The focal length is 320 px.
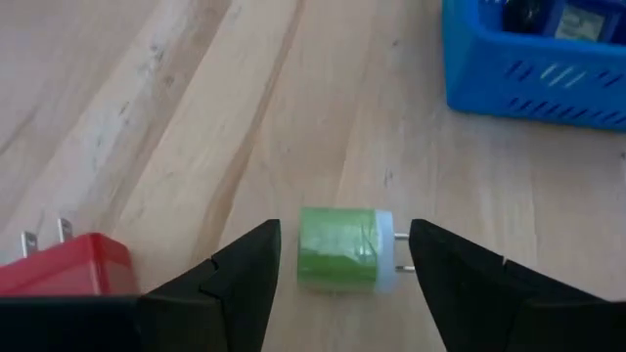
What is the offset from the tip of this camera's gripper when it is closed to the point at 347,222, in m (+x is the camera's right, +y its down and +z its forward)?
(0.002, -0.002, 0.011)

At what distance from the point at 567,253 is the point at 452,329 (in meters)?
0.10

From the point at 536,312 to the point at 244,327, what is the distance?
56 mm

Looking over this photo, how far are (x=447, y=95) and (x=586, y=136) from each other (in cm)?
7.9

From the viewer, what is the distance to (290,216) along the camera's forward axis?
5.70 inches

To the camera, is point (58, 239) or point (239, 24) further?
point (239, 24)

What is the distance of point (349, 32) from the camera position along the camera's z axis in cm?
19.9

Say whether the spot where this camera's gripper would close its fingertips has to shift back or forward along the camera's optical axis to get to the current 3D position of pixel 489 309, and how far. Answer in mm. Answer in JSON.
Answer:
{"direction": "back", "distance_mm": 45}

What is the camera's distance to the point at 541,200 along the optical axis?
0.15 metres

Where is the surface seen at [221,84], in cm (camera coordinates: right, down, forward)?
(-5.2, -5.2, 17.8)

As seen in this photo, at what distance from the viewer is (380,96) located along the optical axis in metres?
0.18

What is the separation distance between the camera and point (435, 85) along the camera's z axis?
182 millimetres

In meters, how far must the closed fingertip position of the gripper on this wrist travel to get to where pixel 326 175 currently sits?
0.05

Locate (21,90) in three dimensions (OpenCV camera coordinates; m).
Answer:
(-0.159, -0.048, 0.171)

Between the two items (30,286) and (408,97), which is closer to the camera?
(30,286)

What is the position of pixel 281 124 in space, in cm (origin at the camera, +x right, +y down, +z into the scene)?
(-1.7, -2.8, 16.7)

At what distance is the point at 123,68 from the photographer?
0.18 metres

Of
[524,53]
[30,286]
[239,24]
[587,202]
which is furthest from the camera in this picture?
[239,24]

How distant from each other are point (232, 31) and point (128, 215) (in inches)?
4.92

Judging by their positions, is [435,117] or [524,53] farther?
[435,117]

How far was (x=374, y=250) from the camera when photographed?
115mm

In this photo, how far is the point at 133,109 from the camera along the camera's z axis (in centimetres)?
16.9

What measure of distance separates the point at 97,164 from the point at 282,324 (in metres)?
0.12

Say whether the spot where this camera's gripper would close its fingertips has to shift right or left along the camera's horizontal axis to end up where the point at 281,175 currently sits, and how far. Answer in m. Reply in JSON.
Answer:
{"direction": "left", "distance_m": 0.027}

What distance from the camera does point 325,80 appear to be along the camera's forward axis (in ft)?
0.60

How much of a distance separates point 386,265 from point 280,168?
0.07 m

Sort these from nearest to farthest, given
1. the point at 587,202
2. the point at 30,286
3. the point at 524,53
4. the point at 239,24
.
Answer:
the point at 30,286, the point at 524,53, the point at 587,202, the point at 239,24
